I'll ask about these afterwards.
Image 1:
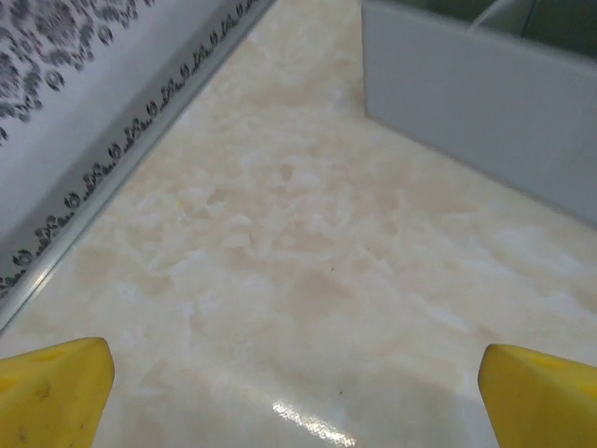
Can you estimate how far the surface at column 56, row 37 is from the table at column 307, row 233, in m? Around 0.243 metres, point to point.
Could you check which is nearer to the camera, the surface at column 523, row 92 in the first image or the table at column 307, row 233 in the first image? Going with the surface at column 523, row 92 in the first image.
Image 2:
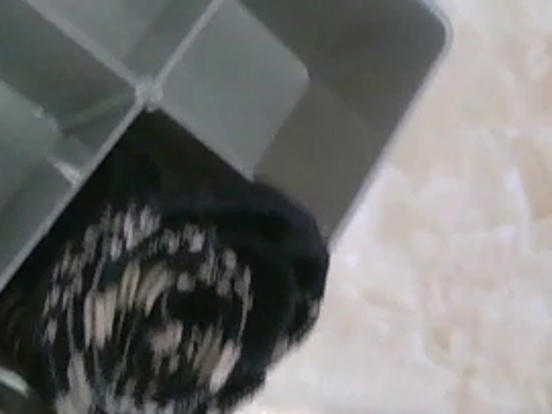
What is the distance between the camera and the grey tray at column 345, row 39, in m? That's 0.268 metres.
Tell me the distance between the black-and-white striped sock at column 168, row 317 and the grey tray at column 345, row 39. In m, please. Roughly 0.127 metres.
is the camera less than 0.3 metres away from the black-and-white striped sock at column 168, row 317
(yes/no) Yes.
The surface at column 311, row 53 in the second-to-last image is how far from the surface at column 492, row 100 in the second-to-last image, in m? That's roughly 0.174 metres.
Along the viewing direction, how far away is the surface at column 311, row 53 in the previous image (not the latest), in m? The depth is 0.309 metres.
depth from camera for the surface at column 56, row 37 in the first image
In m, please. The depth is 0.273 metres.
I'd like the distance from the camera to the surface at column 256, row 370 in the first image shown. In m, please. I'd say 0.180 metres.
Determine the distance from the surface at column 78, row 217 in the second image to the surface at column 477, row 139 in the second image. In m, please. Estimated: 0.210 metres.
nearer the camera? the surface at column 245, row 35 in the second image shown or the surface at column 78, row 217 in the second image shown The surface at column 78, row 217 in the second image shown is the nearer one.
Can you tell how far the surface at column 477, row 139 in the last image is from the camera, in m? It's about 0.344 metres away.
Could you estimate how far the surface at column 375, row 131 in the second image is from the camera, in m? Approximately 0.231 metres.
